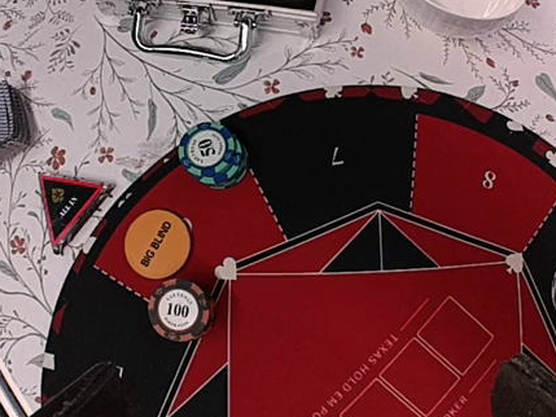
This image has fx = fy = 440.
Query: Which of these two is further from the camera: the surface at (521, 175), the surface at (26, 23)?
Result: the surface at (26, 23)
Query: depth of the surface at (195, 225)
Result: around 30.5cm
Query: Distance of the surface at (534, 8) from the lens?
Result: around 34.0cm
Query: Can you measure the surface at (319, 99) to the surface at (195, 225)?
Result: around 13.1cm
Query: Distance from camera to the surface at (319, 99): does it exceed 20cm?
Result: yep
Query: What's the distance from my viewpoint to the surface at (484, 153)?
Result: around 30.6cm
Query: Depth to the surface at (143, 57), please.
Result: around 34.5cm
